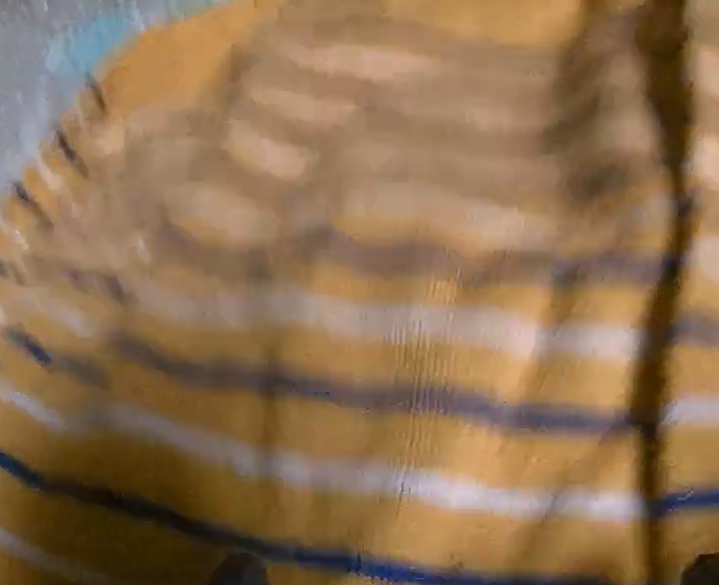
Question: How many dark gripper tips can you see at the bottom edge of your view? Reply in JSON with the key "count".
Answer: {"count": 2}

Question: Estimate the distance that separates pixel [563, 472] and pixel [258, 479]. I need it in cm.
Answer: 6.5

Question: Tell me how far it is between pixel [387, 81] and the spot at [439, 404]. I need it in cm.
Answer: 15.2

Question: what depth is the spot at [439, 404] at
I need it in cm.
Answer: 12.5

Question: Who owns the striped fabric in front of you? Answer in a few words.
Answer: Can't tell from the photo.

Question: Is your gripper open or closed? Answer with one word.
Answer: Open

